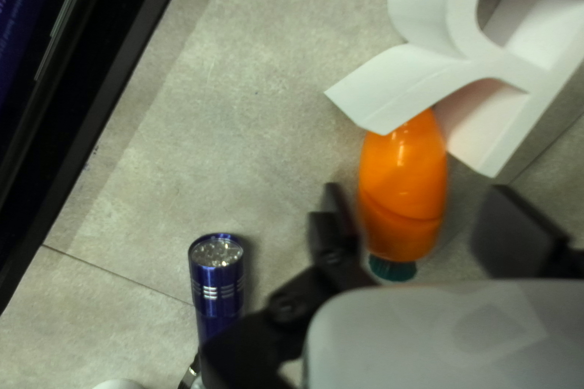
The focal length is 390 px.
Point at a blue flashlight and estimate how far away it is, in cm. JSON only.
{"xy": [216, 277], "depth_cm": 16.2}
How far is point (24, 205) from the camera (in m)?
0.16
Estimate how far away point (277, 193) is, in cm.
17.3
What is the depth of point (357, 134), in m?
0.16
